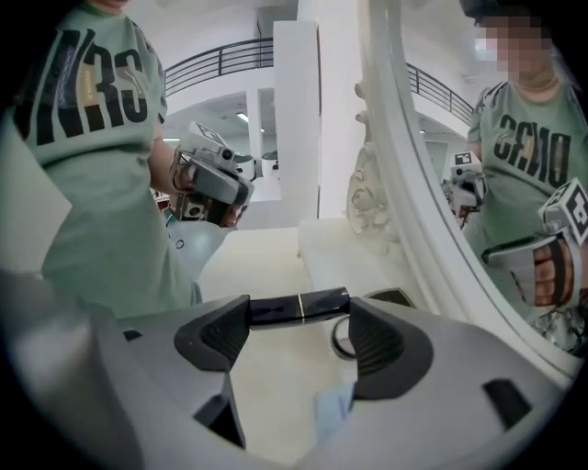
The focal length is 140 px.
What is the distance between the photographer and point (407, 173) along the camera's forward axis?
0.13 metres

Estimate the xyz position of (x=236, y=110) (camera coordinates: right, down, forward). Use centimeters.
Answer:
(-169.4, -339.3, 297.5)

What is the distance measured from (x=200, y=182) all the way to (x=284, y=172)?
711 mm

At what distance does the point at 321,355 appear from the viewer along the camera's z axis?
0.18 meters

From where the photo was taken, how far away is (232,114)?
9.953ft

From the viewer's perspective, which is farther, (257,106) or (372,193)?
(257,106)

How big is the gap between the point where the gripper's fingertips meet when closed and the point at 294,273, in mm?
251

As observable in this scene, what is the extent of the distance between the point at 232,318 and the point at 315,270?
185 mm

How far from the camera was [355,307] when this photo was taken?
0.08 metres

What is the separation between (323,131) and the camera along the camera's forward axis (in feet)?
2.12

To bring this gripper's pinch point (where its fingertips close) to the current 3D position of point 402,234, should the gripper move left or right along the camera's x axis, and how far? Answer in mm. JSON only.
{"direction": "right", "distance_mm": 139}

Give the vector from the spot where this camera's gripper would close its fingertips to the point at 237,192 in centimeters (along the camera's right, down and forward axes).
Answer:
(-5.6, -9.4, 3.0)

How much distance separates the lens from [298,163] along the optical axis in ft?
2.50

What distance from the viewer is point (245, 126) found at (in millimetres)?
3259

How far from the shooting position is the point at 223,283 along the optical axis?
324 mm

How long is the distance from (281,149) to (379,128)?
680 millimetres

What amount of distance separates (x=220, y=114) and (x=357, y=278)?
5006 mm

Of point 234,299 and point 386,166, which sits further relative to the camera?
point 386,166

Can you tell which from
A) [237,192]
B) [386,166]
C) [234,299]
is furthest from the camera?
[386,166]

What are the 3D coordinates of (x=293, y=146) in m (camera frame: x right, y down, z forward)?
(-0.019, -0.481, 0.713)

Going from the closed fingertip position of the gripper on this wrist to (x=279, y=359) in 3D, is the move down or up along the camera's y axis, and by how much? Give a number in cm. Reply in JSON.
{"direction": "down", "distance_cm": 16.2}

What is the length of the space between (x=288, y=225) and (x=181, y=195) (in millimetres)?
808

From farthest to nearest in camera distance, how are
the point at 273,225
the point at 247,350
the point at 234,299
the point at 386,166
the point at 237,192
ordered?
1. the point at 273,225
2. the point at 247,350
3. the point at 386,166
4. the point at 237,192
5. the point at 234,299

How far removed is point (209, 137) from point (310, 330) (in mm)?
382

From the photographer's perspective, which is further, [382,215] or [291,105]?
[291,105]

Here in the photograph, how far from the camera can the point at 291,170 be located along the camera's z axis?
0.78 m

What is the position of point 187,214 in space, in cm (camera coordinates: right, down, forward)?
(-17.6, -2.7, 18.9)
